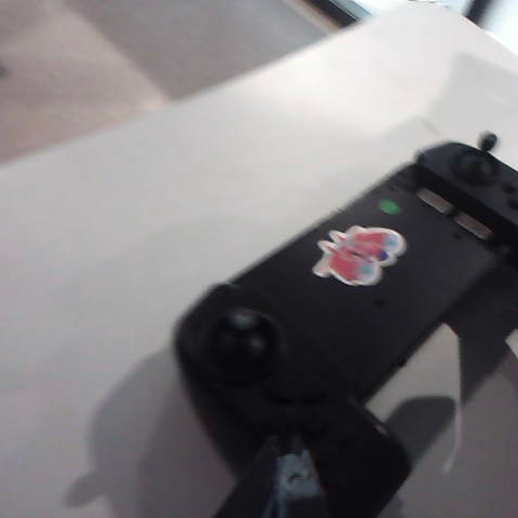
**Is a gripper opening of 20 mm too small to fit around the reddish sticker? Yes or no?**
Yes.

**Does the reddish sticker have to shift right or left so it's in the horizontal middle of the photo?**
Left.

**How must the reddish sticker seen at column 355, row 258 translate in the camera frame (left/right, up/down, forward/back) to arrive where the green light seen at column 389, row 205 is? Answer in millimetres.**
Right 19 mm, up 29 mm, forward 27 mm.

